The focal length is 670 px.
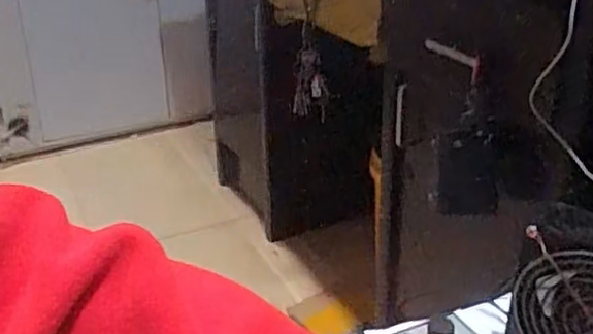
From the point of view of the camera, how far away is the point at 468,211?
83.8 centimetres

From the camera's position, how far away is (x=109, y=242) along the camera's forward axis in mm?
278

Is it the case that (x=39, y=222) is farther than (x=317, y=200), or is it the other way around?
(x=317, y=200)

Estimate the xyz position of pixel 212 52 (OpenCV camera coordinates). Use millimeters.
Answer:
(-245, -336, 1928)

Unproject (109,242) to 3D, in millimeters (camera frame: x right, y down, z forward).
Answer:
(-79, 32, 278)

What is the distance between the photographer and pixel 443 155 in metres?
0.829

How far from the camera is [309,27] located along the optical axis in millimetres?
1179

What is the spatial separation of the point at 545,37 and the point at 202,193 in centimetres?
122.0

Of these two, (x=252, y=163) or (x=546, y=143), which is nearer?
(x=546, y=143)

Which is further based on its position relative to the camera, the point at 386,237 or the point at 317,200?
the point at 317,200

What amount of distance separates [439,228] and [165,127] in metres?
1.400

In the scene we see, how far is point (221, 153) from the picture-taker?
1.742 m

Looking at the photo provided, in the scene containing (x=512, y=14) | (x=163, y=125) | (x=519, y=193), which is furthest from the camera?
(x=163, y=125)

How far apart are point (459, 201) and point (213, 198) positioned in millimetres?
1005

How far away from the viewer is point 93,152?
1.910 m

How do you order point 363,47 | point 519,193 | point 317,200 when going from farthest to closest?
1. point 317,200
2. point 363,47
3. point 519,193

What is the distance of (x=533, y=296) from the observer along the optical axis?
492 millimetres

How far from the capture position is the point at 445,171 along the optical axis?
0.837 metres

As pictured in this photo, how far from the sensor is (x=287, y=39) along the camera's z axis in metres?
1.423

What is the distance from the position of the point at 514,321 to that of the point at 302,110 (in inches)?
31.03

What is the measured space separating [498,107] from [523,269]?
0.313 meters

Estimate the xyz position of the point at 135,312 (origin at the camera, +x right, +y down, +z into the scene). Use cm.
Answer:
(-6.4, 5.8, 26.4)

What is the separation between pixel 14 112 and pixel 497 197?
4.690 feet
